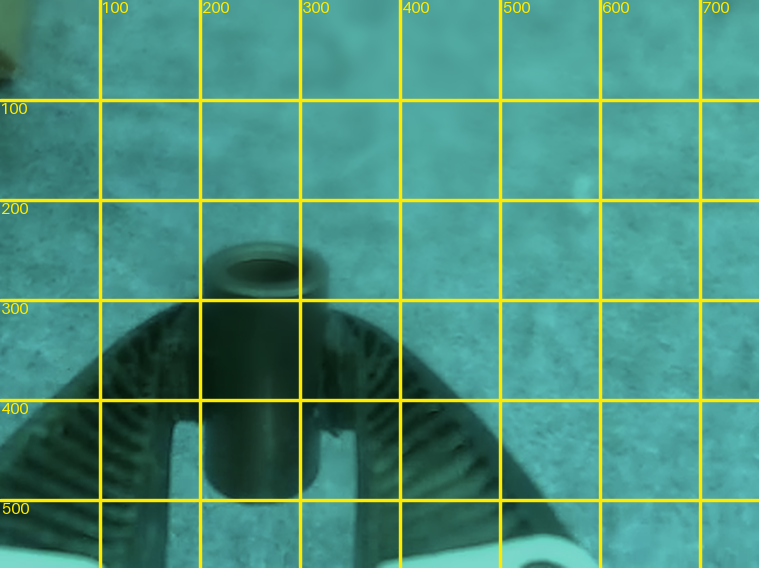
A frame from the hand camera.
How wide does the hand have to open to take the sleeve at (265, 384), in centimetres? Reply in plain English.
roughly 1.6cm

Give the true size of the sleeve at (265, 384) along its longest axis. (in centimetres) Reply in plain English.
I'd say 3.8cm.

